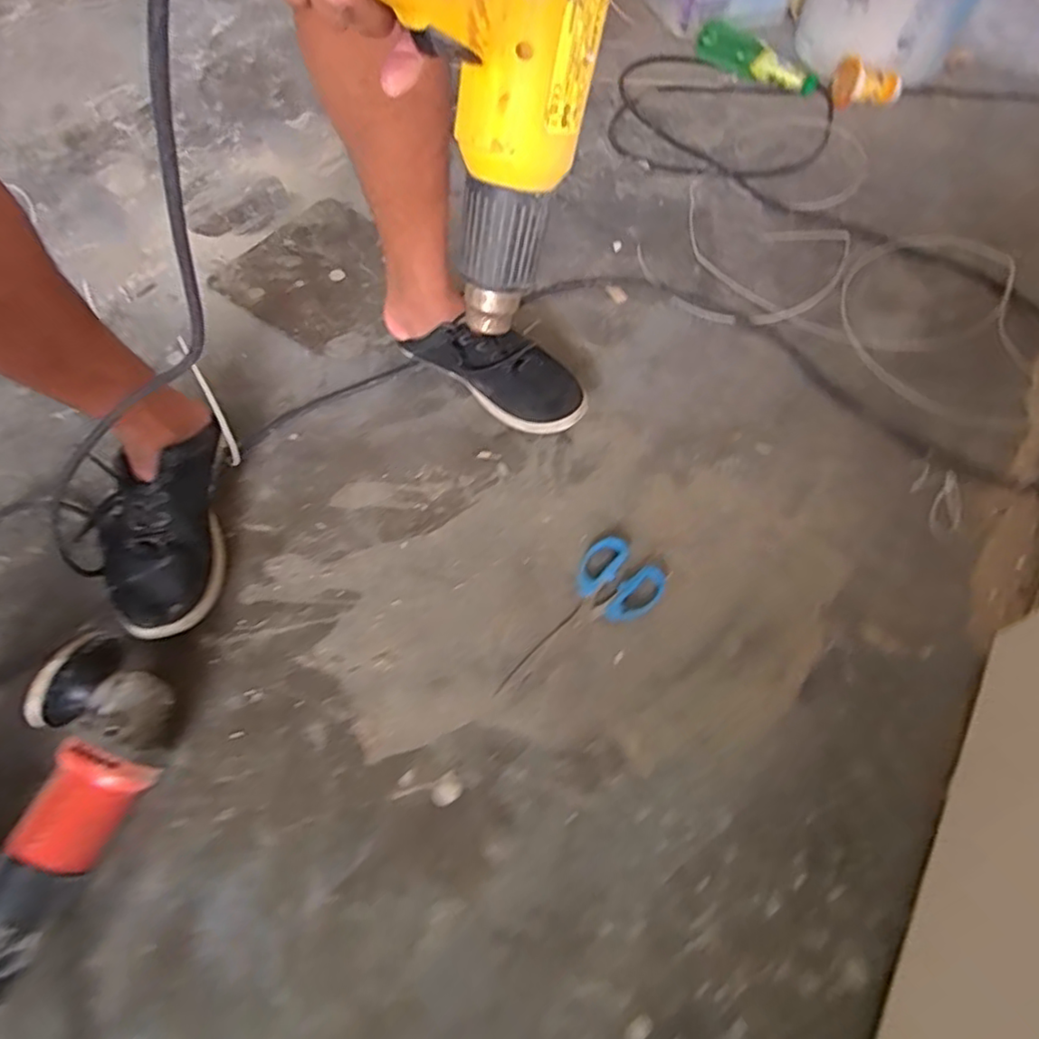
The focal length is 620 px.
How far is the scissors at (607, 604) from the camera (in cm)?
61.2
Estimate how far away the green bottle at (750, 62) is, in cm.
108.2
